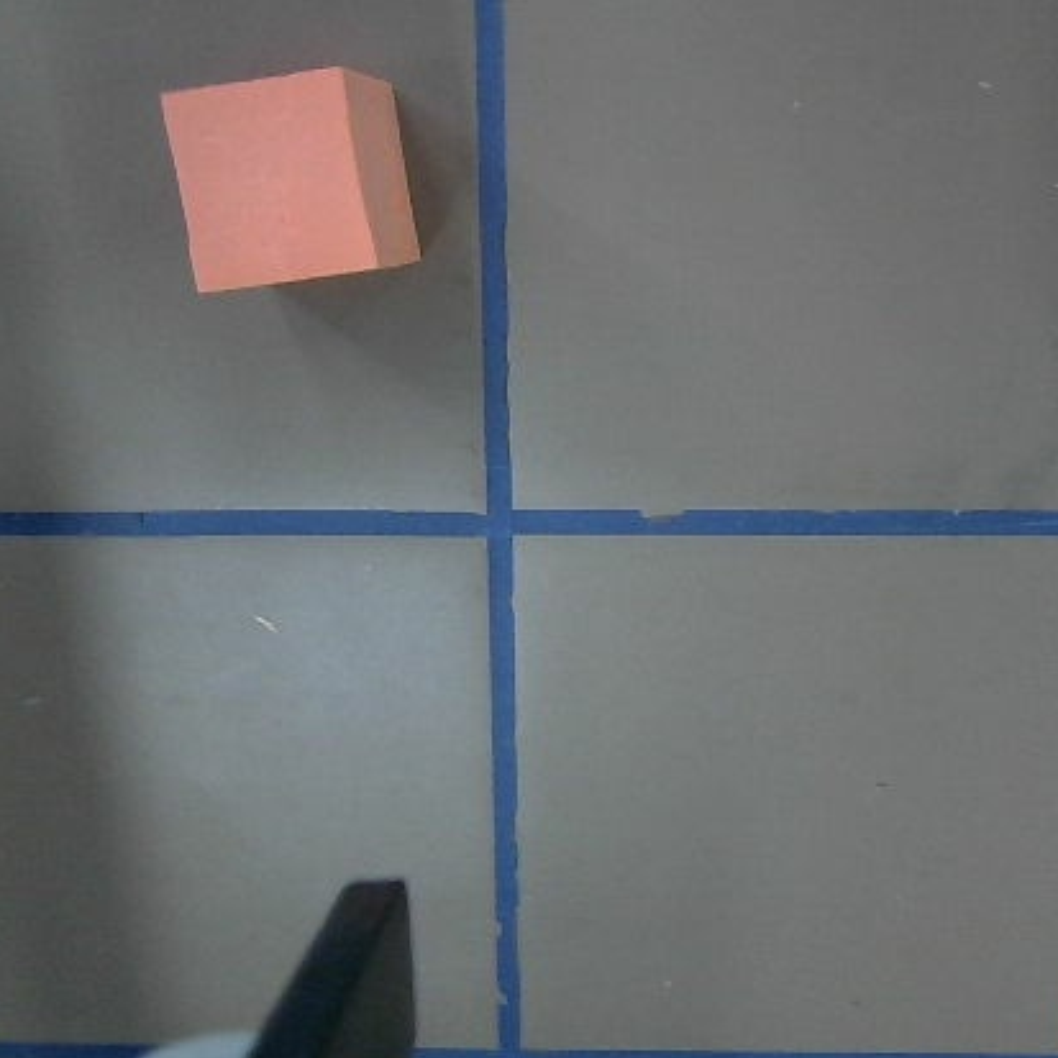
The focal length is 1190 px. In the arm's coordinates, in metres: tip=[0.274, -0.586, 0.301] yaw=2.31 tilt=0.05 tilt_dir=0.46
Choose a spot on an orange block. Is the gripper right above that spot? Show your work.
Orange block: pixel (293, 180)
Spot straight below the gripper: (723, 510)
Error right in the image ≈ -0.134 m
Error up in the image ≈ 0.119 m
Image right, in the arm's axes = (cos(yaw), sin(yaw)) = (cos(2.31), sin(2.31)) = (-0.674, 0.739)
Image up, in the arm's axes = (-sin(yaw), cos(yaw)) = (-0.739, -0.674)
Move = error right · image right + error up · image up = -0.134 · (-0.674, 0.739) + 0.119 · (-0.739, -0.674) = (0.002, -0.179) m
New position = tip + move = (0.274, -0.586) + (0.002, -0.179) = (0.276, -0.765) m
Distance to move = √(0.002² + (-0.179)²) = 0.179 m
Lined up (within 0.02 m)? 0.179 ≥ 0.02, so no
